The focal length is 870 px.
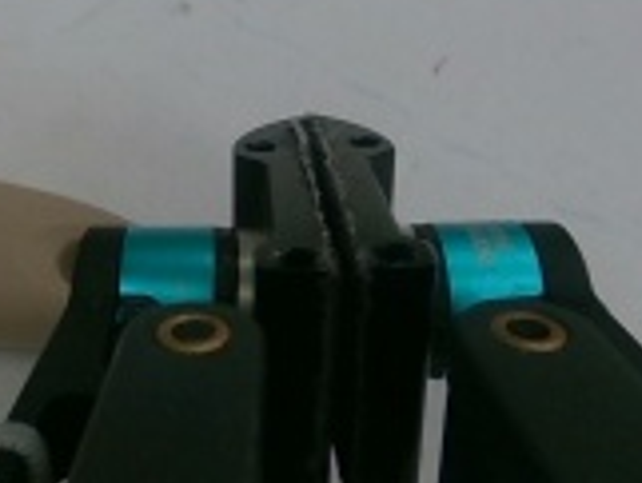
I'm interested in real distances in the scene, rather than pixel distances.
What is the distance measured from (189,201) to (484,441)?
0.258 feet

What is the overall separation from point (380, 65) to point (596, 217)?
1.70 inches

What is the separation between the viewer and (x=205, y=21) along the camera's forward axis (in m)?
0.153

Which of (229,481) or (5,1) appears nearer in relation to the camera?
(229,481)

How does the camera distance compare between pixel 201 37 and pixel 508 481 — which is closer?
pixel 508 481

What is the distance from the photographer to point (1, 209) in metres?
0.102

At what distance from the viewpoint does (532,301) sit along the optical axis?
76 mm

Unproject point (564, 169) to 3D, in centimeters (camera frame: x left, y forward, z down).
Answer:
(-3.9, 14.6, -1.2)

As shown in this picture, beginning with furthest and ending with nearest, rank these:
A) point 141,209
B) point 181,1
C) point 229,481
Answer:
point 181,1 → point 141,209 → point 229,481

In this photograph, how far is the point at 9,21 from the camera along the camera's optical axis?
149mm

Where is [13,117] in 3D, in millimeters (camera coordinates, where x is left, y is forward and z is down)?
(52, 139, -21)

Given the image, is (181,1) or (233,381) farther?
(181,1)

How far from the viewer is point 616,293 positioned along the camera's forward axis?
137mm

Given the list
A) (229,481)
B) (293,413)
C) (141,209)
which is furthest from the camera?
(141,209)

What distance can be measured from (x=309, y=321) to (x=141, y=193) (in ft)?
0.216

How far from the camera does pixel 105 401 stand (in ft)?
0.201

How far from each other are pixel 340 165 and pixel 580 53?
0.084 metres

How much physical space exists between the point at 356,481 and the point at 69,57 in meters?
0.097

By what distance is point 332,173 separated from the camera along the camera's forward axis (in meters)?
0.089

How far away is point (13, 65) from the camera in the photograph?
0.144 meters

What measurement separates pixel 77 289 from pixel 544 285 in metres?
0.043

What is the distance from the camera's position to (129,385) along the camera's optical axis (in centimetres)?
6.3

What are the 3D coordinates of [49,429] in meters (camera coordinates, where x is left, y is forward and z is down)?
(0.022, 0.069, 0.015)
